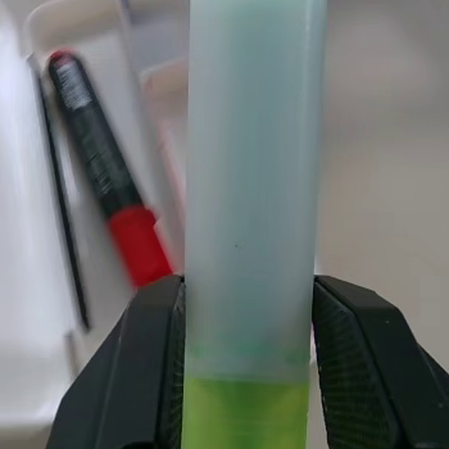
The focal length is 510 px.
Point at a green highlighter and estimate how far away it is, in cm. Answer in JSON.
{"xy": [248, 281], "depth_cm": 9.8}
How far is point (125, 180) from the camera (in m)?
0.19
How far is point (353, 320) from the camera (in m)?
0.08
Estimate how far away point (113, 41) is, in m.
0.24
